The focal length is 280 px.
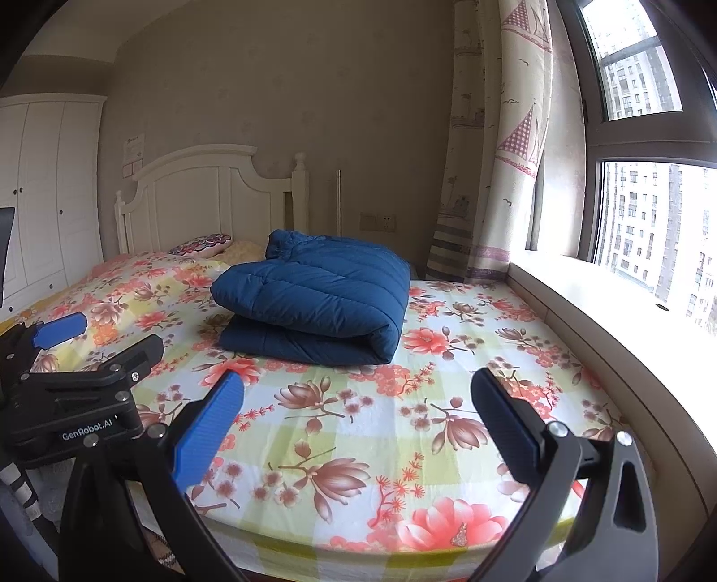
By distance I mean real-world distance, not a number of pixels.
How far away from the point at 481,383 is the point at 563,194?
1.050 meters

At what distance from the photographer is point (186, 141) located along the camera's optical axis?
4.215ft

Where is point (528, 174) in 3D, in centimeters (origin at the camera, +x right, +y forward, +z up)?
(43.5, 56.7, 32.0)

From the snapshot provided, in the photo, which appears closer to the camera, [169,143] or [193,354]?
[193,354]

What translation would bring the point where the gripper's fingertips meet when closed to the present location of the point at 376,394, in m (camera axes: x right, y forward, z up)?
(0.018, 0.157, -0.066)

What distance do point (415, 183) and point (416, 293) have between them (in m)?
0.915

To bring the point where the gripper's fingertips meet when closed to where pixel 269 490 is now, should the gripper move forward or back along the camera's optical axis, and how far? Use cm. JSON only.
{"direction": "forward", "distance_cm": 4.2}

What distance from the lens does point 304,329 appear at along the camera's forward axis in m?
0.313

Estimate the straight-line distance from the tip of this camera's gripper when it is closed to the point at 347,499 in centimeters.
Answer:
12.2

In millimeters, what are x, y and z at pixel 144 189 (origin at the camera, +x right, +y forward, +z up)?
(-1449, 1351, 739)

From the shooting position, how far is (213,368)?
0.309 metres

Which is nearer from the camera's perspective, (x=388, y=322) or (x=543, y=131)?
(x=388, y=322)

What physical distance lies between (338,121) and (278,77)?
47.6cm

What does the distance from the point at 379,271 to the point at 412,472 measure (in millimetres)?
249

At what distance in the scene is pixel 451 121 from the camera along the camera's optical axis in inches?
39.20

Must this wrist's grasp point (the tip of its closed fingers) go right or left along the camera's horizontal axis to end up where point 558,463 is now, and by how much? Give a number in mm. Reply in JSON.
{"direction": "right", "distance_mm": 54}

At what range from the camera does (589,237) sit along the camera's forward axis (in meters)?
0.759

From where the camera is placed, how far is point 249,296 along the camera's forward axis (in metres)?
0.311

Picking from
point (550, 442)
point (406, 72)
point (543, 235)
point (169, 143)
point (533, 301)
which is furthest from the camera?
point (169, 143)

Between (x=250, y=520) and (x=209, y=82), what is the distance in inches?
79.34

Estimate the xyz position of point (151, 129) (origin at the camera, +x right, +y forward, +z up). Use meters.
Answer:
(-1.456, 1.260, 1.189)

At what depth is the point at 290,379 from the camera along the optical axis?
305 mm

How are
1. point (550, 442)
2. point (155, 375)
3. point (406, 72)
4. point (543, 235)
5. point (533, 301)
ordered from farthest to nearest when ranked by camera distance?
point (406, 72), point (543, 235), point (533, 301), point (155, 375), point (550, 442)

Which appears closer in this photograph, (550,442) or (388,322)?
(550,442)

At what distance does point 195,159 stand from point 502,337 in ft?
5.679

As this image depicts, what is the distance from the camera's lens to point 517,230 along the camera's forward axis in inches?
25.12

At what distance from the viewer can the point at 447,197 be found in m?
1.056
